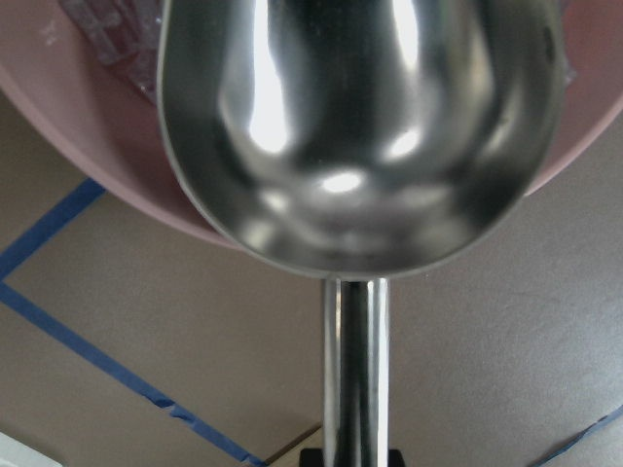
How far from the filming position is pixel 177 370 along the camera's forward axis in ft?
0.885

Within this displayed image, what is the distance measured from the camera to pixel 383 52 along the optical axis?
0.110 meters

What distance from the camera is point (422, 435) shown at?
1.104 ft

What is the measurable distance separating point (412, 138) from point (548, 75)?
1.59 inches

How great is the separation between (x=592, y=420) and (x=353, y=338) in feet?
1.212

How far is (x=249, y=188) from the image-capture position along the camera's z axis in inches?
4.53

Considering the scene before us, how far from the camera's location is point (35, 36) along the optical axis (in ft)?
0.403

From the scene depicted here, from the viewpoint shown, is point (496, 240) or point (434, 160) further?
point (496, 240)

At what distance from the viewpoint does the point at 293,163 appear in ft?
0.375

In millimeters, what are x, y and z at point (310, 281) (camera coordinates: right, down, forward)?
(-2, 29, 260)

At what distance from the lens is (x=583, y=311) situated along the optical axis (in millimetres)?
311

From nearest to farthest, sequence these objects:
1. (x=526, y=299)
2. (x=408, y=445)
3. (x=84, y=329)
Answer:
(x=84, y=329) < (x=526, y=299) < (x=408, y=445)

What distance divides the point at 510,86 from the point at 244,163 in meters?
0.071

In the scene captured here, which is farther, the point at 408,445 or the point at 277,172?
the point at 408,445

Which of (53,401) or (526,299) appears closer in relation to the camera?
(53,401)

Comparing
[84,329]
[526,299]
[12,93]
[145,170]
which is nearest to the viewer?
[12,93]

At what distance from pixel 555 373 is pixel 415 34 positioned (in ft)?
1.023

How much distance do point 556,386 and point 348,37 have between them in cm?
33.4

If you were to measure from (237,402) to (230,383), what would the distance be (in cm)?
1.7

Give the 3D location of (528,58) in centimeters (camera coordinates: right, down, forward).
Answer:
(5.5, -4.4, 11.5)

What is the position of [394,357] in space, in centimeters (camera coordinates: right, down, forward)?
(5.4, 8.3, 29.8)

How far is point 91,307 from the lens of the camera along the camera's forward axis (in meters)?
0.242

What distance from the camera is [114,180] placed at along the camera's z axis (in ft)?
0.403
